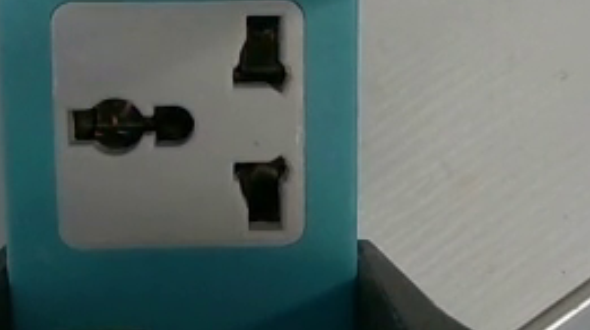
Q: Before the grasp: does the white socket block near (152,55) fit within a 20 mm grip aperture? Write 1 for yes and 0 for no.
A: 0
